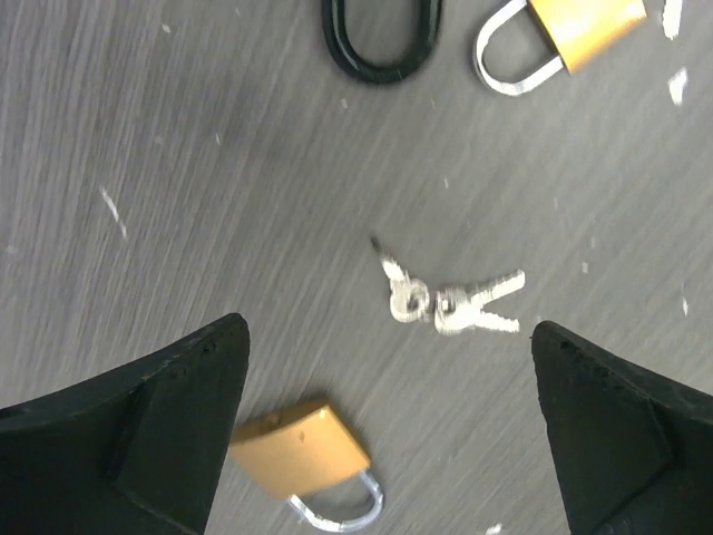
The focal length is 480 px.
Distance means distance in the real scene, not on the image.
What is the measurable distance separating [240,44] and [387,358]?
15.7 centimetres

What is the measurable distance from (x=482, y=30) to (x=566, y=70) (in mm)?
38

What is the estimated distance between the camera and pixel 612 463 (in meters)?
0.090

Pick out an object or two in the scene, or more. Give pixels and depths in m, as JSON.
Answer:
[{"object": "large brass padlock", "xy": [296, 451], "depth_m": 0.259}, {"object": "small brass padlock", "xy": [569, 31], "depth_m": 0.162}]

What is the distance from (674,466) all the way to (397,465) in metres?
0.234

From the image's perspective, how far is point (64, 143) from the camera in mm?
208

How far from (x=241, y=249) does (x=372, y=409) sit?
114 mm

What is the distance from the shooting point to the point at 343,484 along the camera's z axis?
0.295 meters

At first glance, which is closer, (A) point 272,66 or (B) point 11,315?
(A) point 272,66

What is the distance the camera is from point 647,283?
21.8 centimetres

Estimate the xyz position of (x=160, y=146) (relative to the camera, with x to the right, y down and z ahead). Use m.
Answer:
(-0.080, -0.050, 0.205)

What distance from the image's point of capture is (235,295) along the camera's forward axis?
9.31 inches

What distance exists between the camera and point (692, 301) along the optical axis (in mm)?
220

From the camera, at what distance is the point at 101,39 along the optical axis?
0.616 feet

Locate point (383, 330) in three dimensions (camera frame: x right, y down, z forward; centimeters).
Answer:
(1.4, 3.1, 24.0)

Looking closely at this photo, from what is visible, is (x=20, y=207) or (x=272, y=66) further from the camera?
(x=20, y=207)

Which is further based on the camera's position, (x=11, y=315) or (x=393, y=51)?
(x=11, y=315)

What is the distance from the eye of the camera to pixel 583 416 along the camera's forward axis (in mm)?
104
